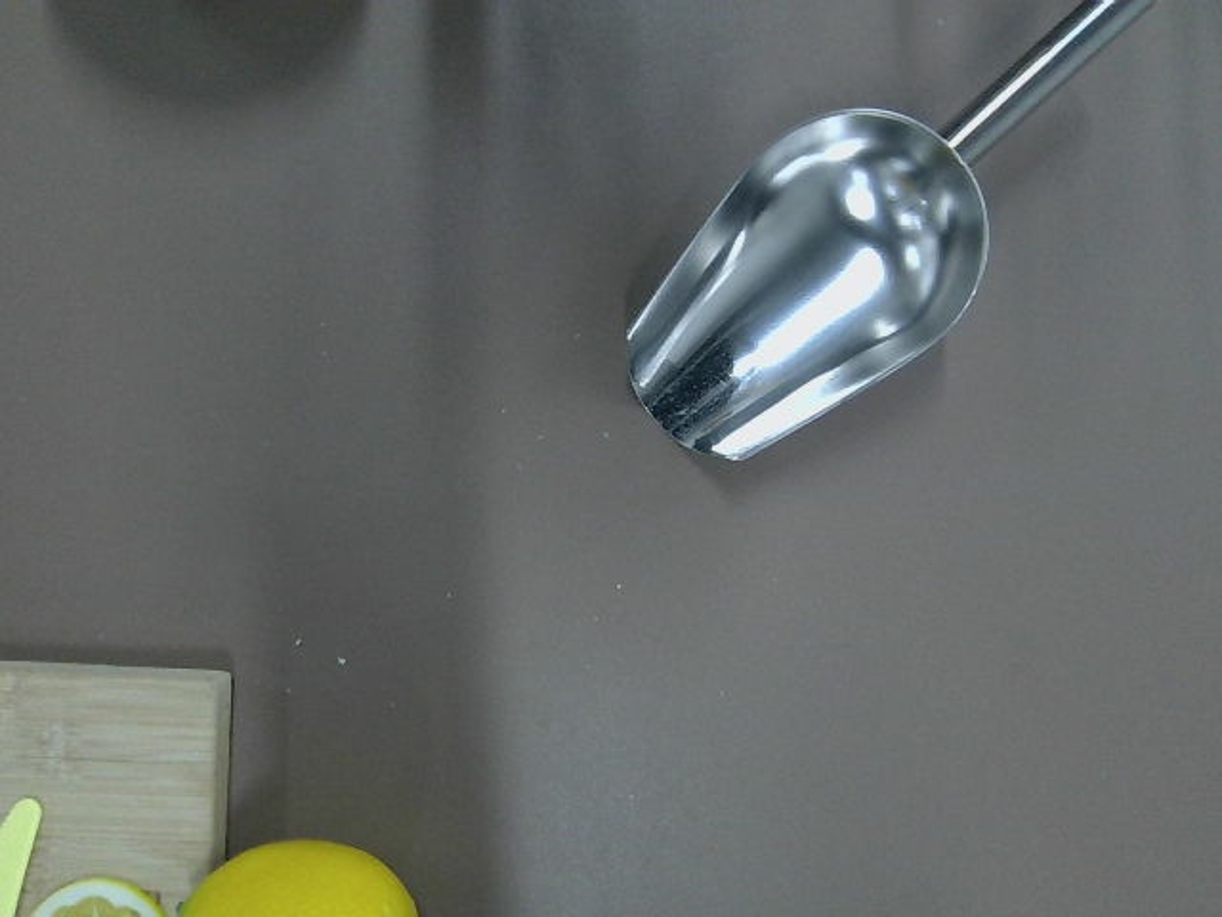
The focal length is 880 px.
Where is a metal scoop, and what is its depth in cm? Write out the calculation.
Pixel: (837, 262)
Opposite edges: (800, 126), (980, 274)
Size in the image = √((980 − 800)² + (274 − 126)²) = 233 px
Actual size ≈ 8.8 cm
Distance = focal length × actual size ÷ size in the image = 880 × 8.8 ÷ 233 = 33.2 cm
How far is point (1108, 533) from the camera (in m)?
0.37
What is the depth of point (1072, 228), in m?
0.38
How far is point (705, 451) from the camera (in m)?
0.35
